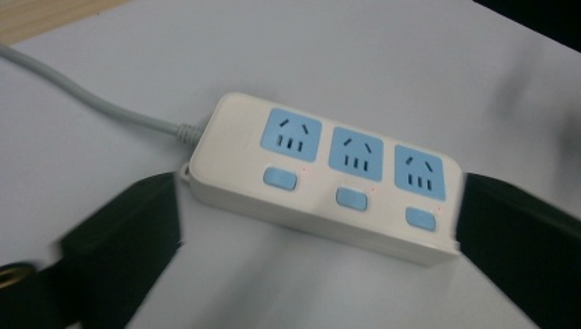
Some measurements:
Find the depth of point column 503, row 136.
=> 27.1 cm
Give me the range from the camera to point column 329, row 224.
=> 16.6 cm
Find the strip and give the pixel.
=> column 322, row 176
